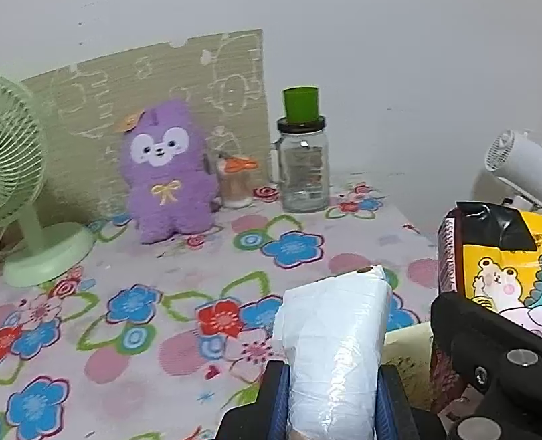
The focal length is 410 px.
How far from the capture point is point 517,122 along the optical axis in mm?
799

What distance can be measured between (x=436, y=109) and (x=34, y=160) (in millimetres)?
712

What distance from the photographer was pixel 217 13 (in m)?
0.626

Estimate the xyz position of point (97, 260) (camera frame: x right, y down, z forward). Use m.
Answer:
(-0.268, 0.055, 0.593)

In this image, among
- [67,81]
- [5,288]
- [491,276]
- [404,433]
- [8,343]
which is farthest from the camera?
[67,81]

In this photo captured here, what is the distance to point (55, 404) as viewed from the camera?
343 millimetres

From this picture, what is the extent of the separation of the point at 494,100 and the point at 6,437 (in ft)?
3.256

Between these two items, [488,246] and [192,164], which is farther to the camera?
[192,164]

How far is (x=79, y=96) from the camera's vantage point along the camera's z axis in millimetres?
638

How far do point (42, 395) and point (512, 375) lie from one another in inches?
17.12

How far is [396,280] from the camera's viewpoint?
18.20 inches

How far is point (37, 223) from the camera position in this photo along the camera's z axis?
59.3 centimetres

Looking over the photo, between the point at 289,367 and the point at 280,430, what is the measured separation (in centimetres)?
2.4

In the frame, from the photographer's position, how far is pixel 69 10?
1.866ft

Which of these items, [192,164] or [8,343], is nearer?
[8,343]

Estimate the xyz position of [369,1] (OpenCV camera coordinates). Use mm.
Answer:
(162, -397, 652)

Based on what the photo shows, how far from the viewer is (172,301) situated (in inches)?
18.80

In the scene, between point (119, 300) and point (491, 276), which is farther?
point (119, 300)

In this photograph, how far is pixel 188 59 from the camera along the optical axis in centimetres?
65.1

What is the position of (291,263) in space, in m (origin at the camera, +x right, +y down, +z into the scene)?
(0.026, 0.056, 0.521)

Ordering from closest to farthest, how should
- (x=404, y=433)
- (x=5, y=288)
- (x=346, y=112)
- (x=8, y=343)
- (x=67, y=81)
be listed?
(x=404, y=433) < (x=8, y=343) < (x=5, y=288) < (x=67, y=81) < (x=346, y=112)

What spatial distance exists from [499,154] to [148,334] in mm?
671

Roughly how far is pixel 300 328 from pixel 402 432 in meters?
0.050
